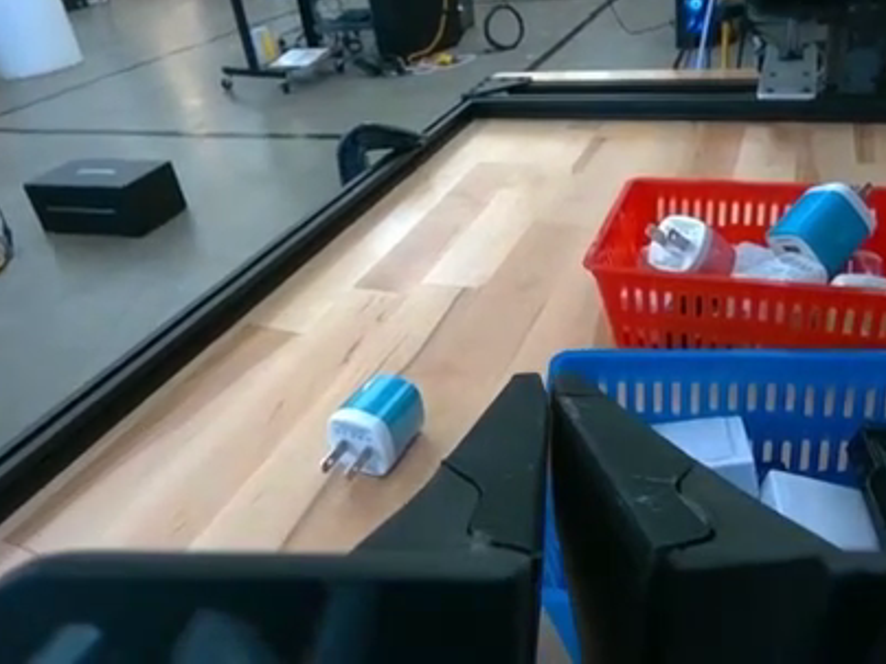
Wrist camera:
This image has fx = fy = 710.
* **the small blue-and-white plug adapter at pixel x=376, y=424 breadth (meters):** 0.033
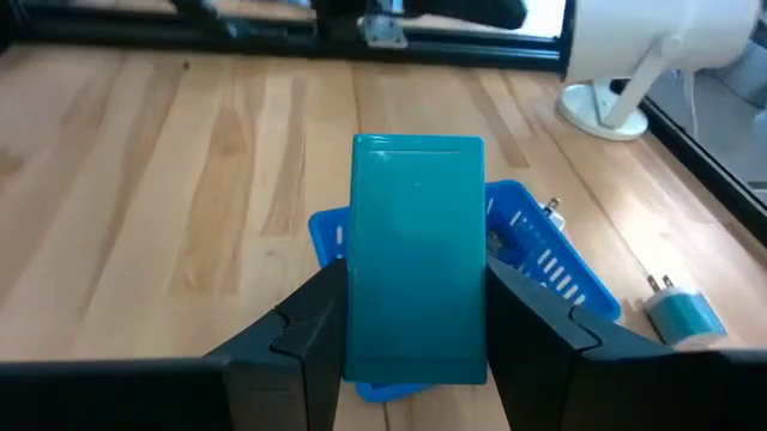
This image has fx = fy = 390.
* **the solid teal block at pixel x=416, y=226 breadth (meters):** 0.034
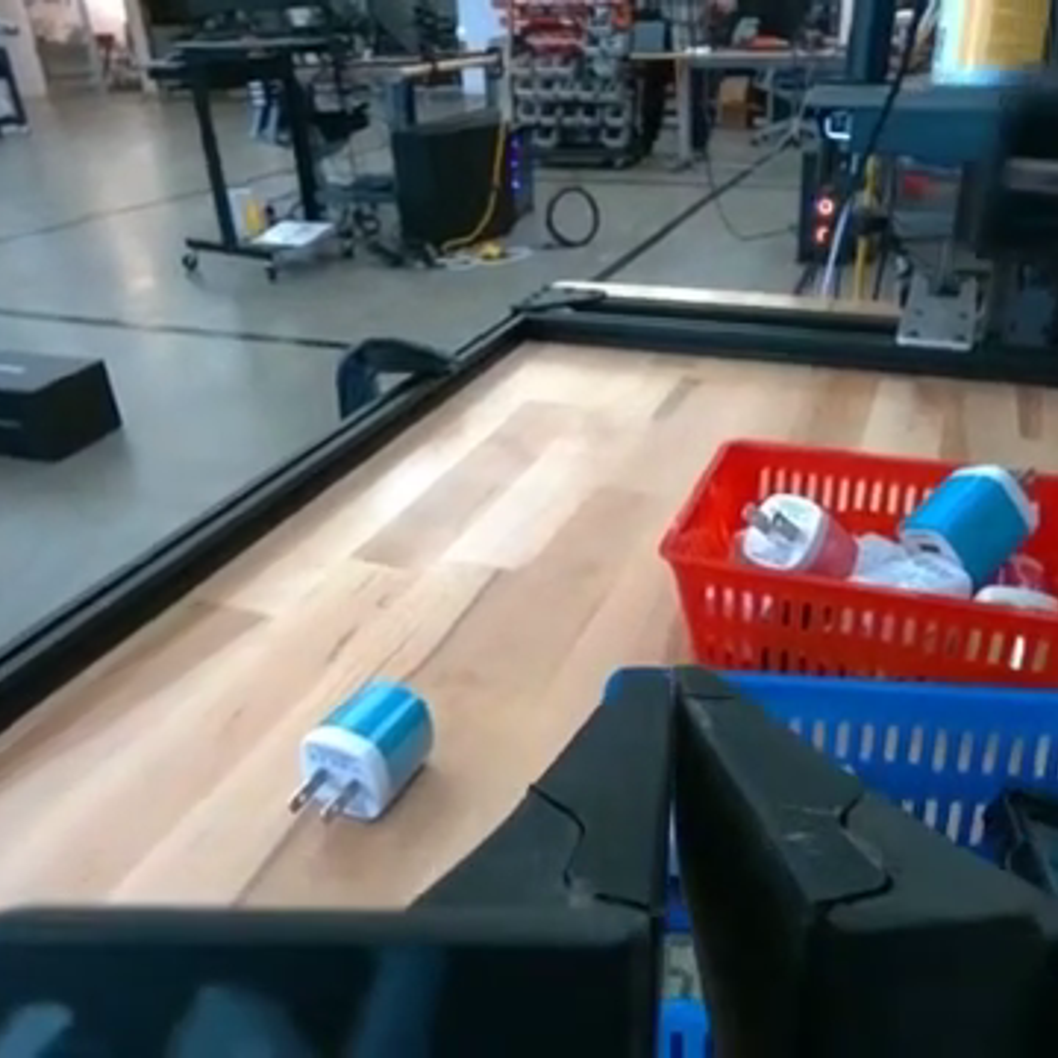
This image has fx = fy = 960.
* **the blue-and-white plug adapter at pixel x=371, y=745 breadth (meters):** 0.047
